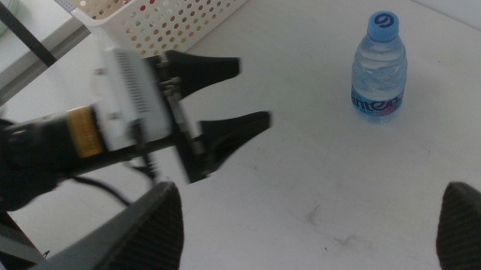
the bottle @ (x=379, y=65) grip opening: 6.1 cm.
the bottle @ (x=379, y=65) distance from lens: 46.3 cm.
